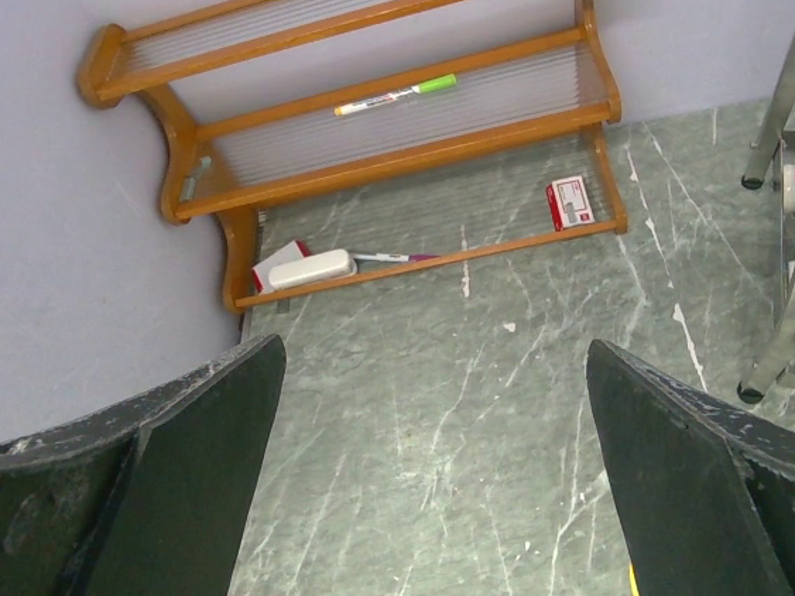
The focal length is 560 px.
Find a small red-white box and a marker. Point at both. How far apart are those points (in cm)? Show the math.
Small red-white box: pixel (566, 194), depth ≈ 66.3 cm
Marker: pixel (446, 81), depth ≈ 61.8 cm
Gap across the image ≈ 18.8 cm
Depth gap = 66.3 - 61.8 = 4.5 cm
Total distance = sqrt(gap across the image^2 + depth gap^2) = sqrt(18.8^2 + 4.5^2) = 19.3 cm
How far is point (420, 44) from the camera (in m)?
0.622
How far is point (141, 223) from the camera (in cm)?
57.8
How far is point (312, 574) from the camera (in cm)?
53.1
